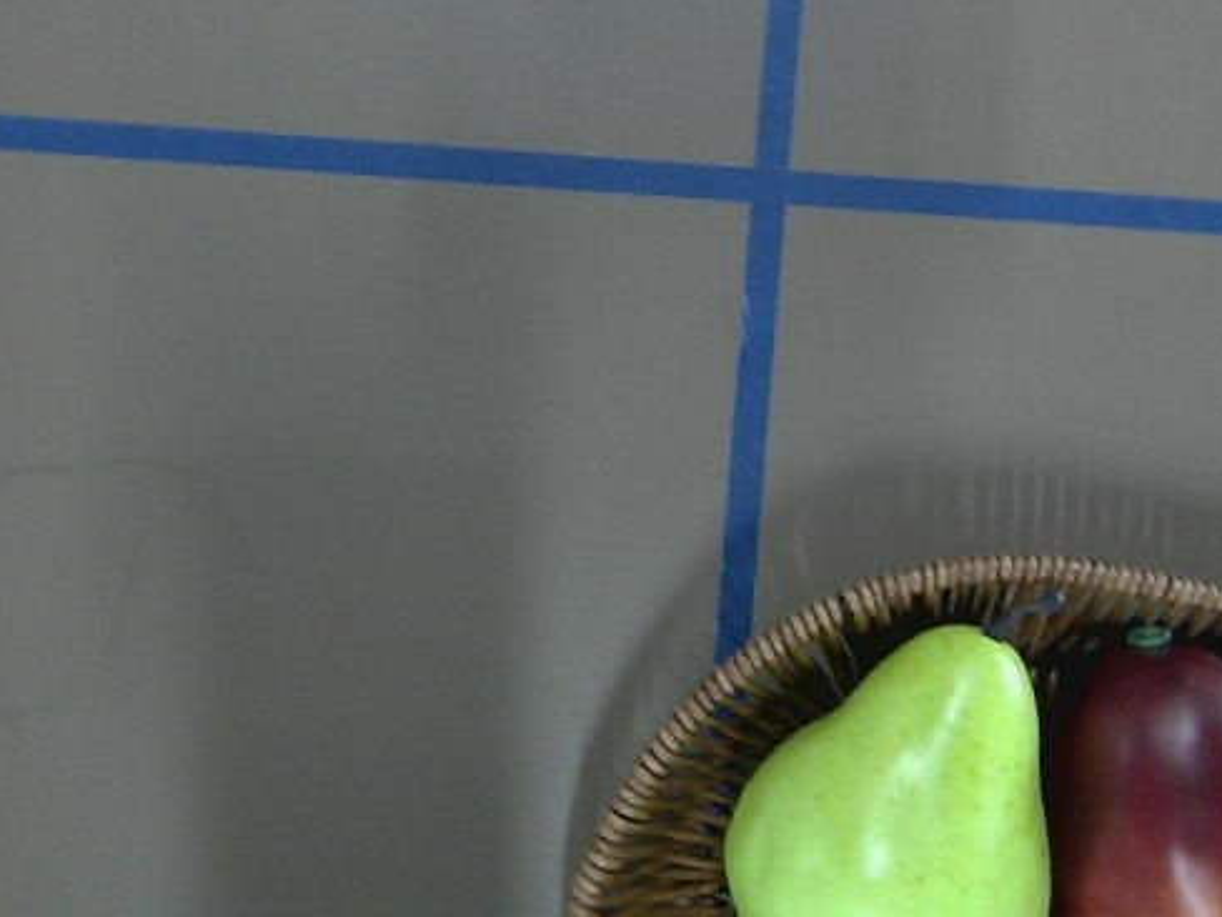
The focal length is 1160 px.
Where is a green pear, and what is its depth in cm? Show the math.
Position in the image: (900, 805)
Edges: (757, 770), (1037, 770)
Size in pixels = 1037 − 757 = 280 px
Real size ≈ 6.6 cm
Distance from the camera = focal length × real size / size in pixels = 1160 × 6.6 / 280 = 27.3 cm
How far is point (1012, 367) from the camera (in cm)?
33.2
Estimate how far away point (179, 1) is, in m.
0.327
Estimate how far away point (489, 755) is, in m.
0.323
